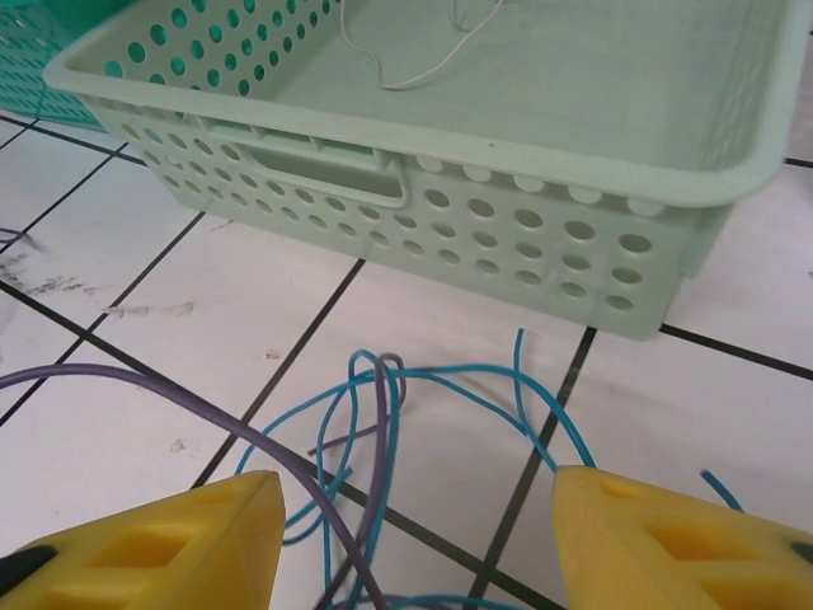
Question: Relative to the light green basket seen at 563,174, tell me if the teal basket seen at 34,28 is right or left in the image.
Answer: left

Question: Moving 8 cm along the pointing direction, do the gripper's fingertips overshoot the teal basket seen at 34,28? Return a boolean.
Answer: false

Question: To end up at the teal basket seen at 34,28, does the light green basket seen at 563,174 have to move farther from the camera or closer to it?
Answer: farther

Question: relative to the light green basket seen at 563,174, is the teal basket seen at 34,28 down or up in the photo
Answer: up

